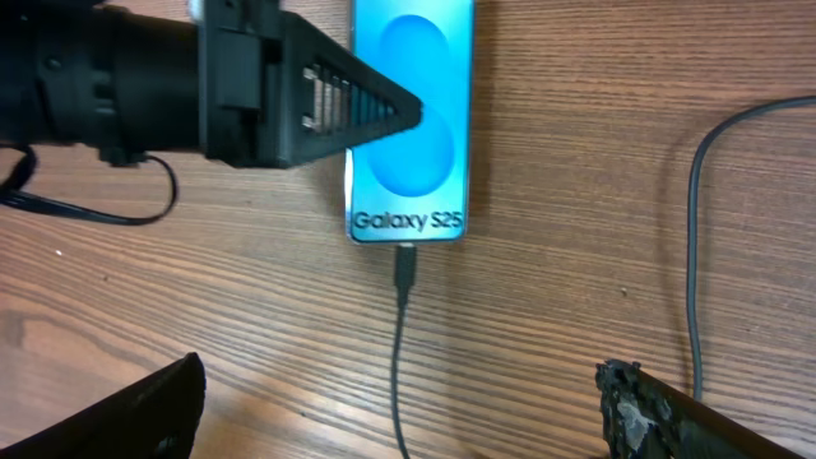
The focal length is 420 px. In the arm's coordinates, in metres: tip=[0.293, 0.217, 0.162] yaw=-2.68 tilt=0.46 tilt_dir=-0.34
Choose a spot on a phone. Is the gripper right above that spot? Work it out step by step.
Phone: pixel (412, 33)
Spot straight below the gripper: (495, 257)
Offset right in the picture ≈ -0.046 m
Offset up in the picture ≈ 0.129 m
Picture right, in the arm's axes = (cos(yaw), sin(yaw)) = (cos(-2.68), sin(-2.68)) = (-0.895, -0.445)
Picture up, in the arm's axes = (-sin(yaw), cos(yaw)) = (0.445, -0.895)
Move = offset right × picture right + offset up × picture up = -0.046 × (-0.895, -0.445) + 0.129 × (0.445, -0.895) = (0.099, -0.095) m
Target = tip + move = (0.293, 0.217) + (0.099, -0.095) = (0.392, 0.122) m
Distance to move = √(0.099² + (-0.095)²) = 0.137 m
Lined up (within 0.02 m)? 0.137 ≥ 0.02, so no
